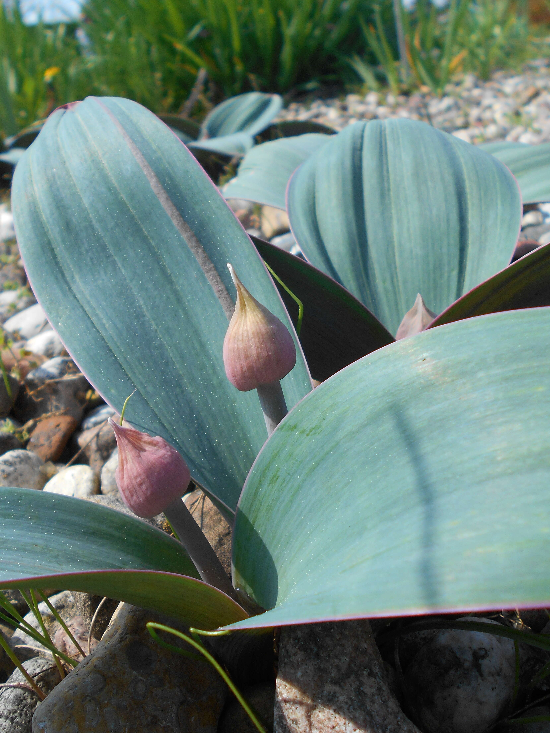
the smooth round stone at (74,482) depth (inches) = 14.9
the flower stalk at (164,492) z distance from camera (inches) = 8.1
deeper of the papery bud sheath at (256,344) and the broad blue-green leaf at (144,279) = broad blue-green leaf
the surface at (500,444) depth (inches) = 6.9
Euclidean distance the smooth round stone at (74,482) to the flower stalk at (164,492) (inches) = 7.6
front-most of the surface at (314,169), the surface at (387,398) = surface at (387,398)
